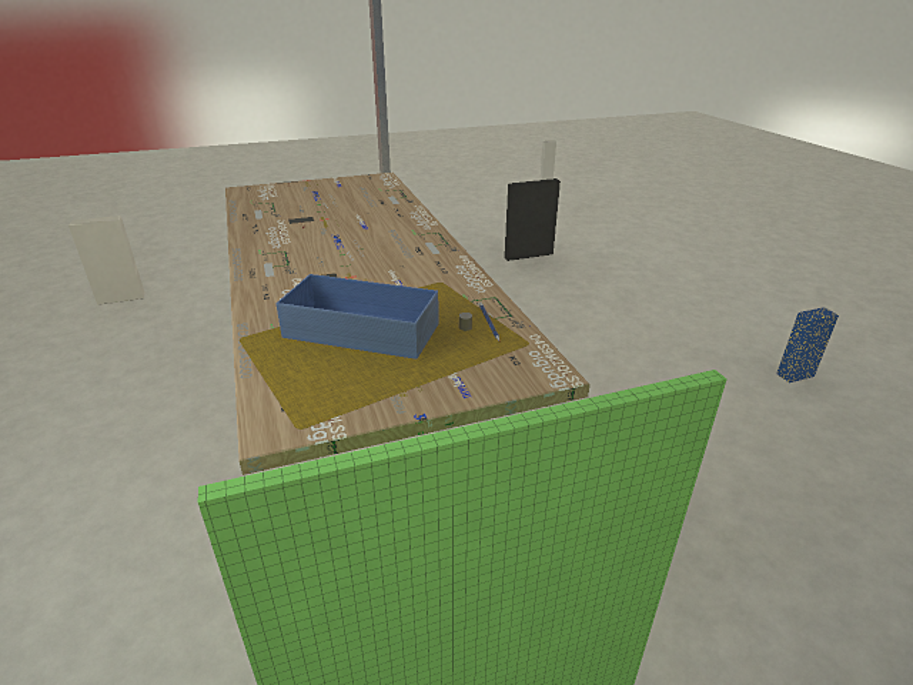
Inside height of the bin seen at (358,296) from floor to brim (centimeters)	7
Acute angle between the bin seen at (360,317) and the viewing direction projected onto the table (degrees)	75
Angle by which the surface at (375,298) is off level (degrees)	90
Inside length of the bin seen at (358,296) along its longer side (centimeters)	25
